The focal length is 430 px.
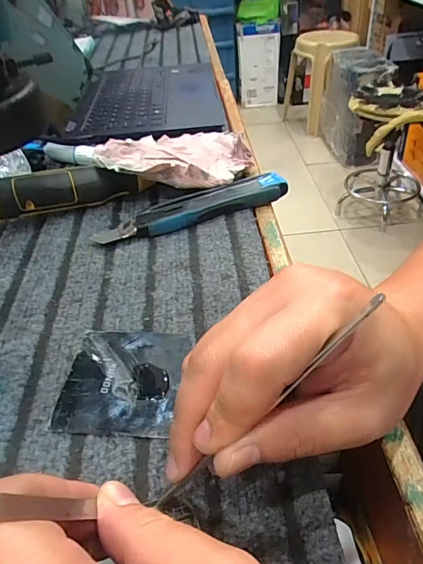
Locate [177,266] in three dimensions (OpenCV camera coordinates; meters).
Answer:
(-0.027, -0.012, 0.348)

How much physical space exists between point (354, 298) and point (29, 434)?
0.189 meters

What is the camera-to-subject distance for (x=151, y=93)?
26.62 inches

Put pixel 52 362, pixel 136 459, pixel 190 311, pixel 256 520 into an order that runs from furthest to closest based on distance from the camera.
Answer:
pixel 190 311 > pixel 52 362 > pixel 136 459 > pixel 256 520

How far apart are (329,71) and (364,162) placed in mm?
566

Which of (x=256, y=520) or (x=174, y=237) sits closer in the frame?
(x=256, y=520)

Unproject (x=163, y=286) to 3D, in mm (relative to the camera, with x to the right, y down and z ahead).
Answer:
(-37, 4, 331)

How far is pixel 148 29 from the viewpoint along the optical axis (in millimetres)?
1048

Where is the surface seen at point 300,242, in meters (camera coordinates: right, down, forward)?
(0.377, -0.163, 1.827)

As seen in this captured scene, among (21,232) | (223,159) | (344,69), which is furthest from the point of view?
(344,69)

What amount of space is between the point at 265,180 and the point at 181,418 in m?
0.297

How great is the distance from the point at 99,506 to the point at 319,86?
9.043 feet

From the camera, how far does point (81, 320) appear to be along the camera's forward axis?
308mm

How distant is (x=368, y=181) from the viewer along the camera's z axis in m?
1.902

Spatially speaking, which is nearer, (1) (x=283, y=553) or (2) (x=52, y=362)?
(1) (x=283, y=553)

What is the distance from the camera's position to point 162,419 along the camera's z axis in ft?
0.776

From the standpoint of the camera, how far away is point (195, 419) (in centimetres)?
17.7

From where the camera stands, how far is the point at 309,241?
6.009ft

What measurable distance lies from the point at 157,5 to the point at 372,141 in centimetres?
88.0

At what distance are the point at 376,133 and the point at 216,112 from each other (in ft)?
3.643

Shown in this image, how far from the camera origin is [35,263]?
365 millimetres

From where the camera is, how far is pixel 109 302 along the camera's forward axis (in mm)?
321

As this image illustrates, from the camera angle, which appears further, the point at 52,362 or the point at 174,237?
the point at 174,237
